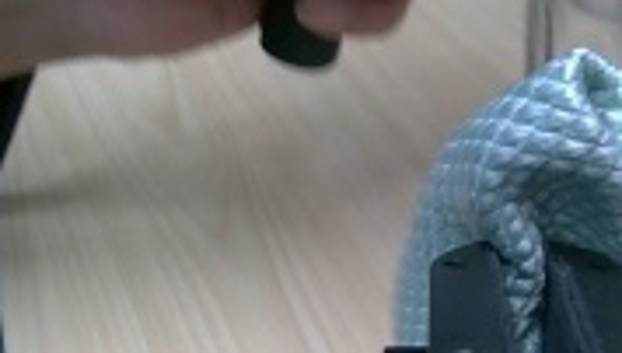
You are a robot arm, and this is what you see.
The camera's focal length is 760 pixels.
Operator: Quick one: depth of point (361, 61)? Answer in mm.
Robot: roughly 332 mm
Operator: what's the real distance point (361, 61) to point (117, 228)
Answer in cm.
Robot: roughly 12.7 cm
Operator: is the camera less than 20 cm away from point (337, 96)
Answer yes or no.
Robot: no
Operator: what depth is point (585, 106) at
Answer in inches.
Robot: roughly 3.5 in
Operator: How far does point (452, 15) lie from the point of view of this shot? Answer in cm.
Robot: roughly 35.4 cm
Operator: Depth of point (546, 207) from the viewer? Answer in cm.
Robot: roughly 9.3 cm
